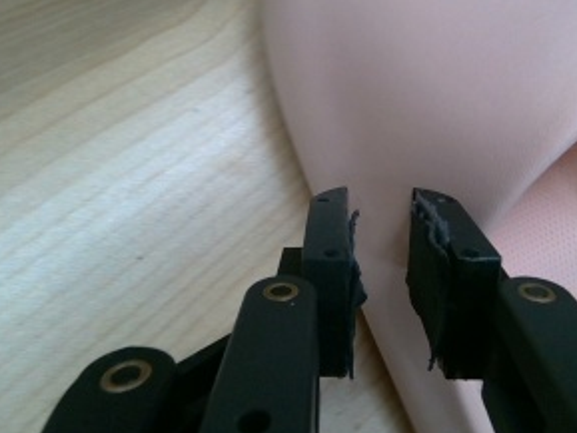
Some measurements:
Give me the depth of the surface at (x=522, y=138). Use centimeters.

8.0 cm

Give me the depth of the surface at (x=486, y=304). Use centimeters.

7.2 cm

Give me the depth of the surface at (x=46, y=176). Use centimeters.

12.9 cm

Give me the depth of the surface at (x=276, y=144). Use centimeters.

14.7 cm

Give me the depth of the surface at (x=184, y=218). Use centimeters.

13.4 cm

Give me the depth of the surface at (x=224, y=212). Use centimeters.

13.7 cm

